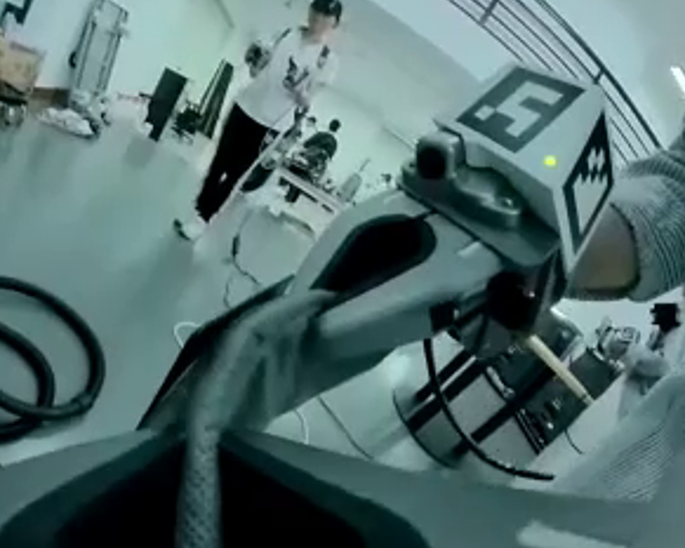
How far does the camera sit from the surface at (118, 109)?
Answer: Around 11.4 feet.
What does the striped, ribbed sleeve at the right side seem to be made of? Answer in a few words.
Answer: Knitted fabric
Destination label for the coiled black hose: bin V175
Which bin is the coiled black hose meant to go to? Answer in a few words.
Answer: Bin V175
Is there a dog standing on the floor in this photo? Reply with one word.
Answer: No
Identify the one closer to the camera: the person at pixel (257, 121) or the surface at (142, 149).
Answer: It's the person at pixel (257, 121).
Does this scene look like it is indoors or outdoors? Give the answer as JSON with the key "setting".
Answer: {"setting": "indoors"}
